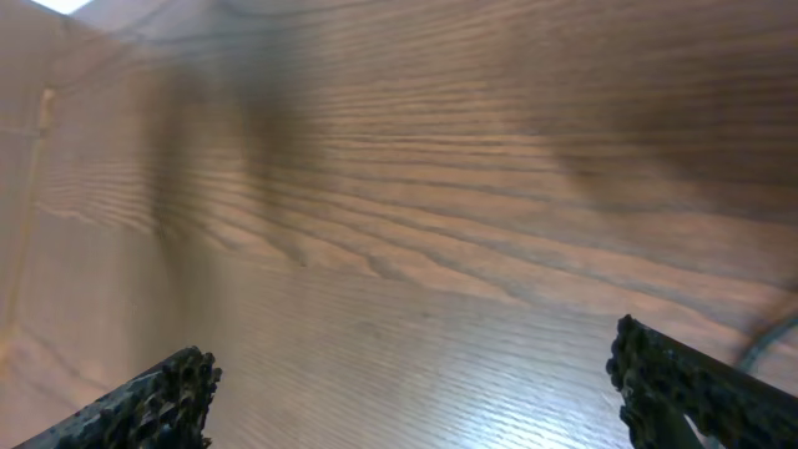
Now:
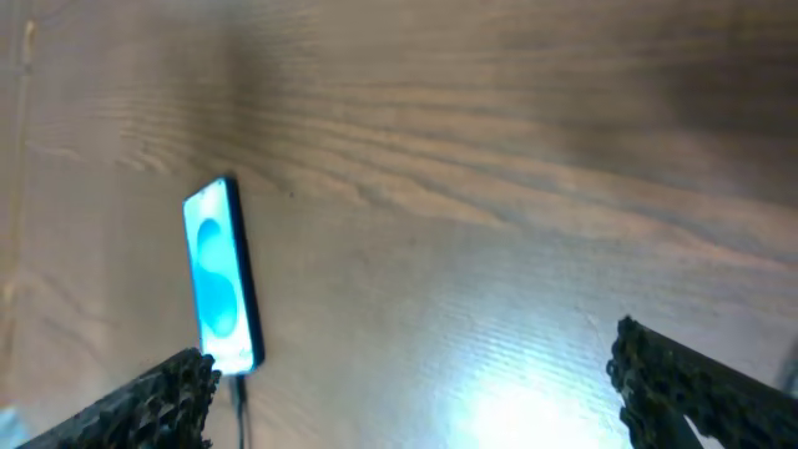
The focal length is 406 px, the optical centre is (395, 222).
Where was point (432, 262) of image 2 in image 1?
[443, 335]
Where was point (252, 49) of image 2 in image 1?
[264, 123]
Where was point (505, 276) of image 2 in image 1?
[517, 350]
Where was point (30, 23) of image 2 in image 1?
[48, 91]
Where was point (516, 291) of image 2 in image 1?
[529, 366]
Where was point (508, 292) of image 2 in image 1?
[520, 367]
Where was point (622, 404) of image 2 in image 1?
on the gripper
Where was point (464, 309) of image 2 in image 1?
[477, 384]
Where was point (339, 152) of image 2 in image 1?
[349, 224]
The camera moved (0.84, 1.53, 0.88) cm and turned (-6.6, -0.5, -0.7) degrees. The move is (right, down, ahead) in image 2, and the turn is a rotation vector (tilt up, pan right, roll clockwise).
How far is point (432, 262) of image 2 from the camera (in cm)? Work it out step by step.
Match in image 1: (443, 335)
Lens distortion: small
With the camera's turn undone = (443, 335) rotated by (6.6, 0.5, 0.7) degrees = (444, 287)
Shift in y = 287 - 262 = 25 px
Pixels from centre = 287 - 222 = 65 px
Depth = (focal length × move down - pixels from centre × move ahead) / shift = (406 × 1.53 - 65 × 0.88) / 25 = (621.18 - 57.2) / 25 = 563.98 / 25 = 22.6 cm
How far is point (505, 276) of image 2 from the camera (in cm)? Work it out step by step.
Match in image 1: (517, 350)
Lens distortion: small
With the camera's turn undone = (517, 350) rotated by (6.6, 0.5, 0.7) degrees = (516, 302)
Shift in y = 302 - 276 = 26 px
Pixels from centre = 302 - 222 = 80 px
Depth = (focal length × move down - pixels from centre × move ahead) / shift = (406 × 1.53 - 80 × 0.88) / 26 = (621.18 - 70.4) / 26 = 550.78 / 26 = 21.2 cm
